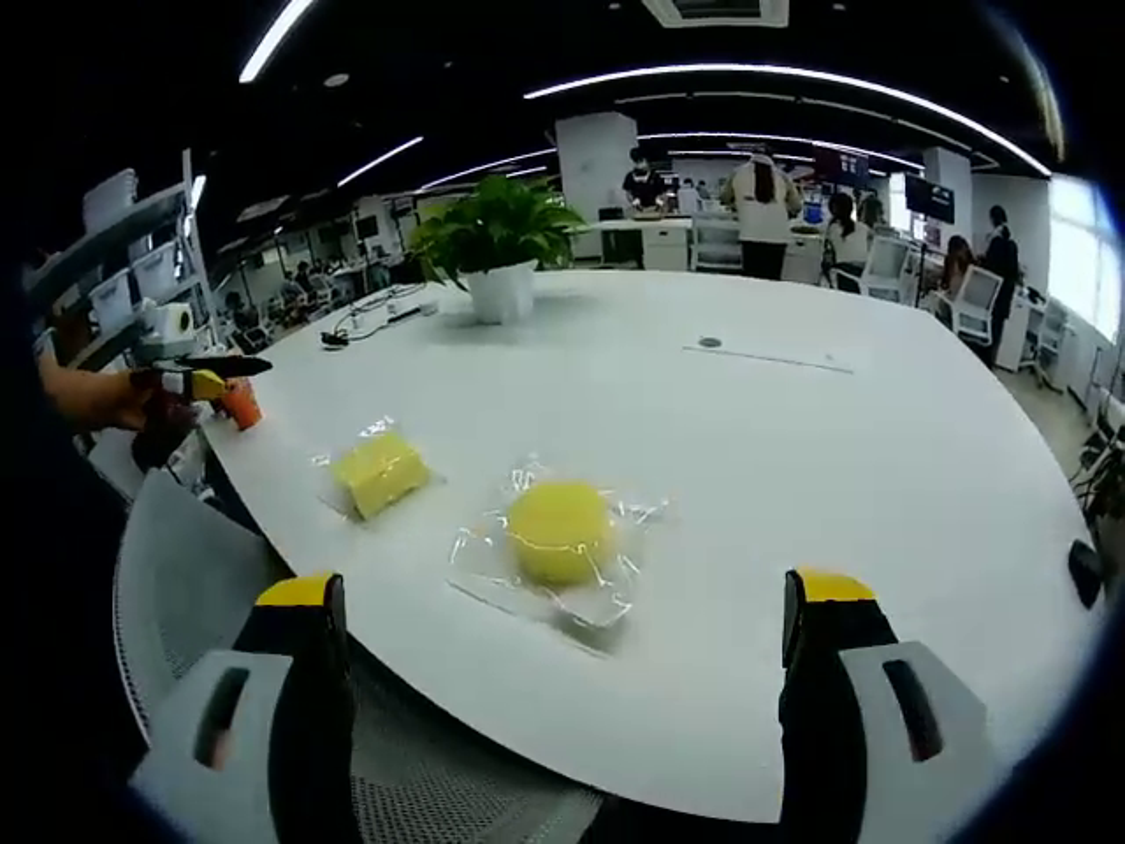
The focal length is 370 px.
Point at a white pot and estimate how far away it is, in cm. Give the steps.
Position in the image: (501, 291)
Opposite edges: (473, 302), (532, 289)
Span in the image = √((532 - 473)² + (302 - 289)²) = 60 px
True span ≈ 13.1 cm
Distance from the camera = focal length · true span / span in the image = 370 · 13.1 / 60 = 80.8 cm
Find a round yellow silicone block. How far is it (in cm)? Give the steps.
Position in the image: (559, 528)
Opposite edges: (508, 533), (610, 533)
Span in the image = 610 - 508 = 102 px
True span ≈ 7.3 cm
Distance from the camera = focal length · true span / span in the image = 370 · 7.3 / 102 = 26.5 cm
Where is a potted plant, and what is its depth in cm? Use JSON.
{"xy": [505, 229], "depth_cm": 65.0}
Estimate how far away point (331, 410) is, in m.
0.565
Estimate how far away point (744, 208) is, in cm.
212.1
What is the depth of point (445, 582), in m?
0.265
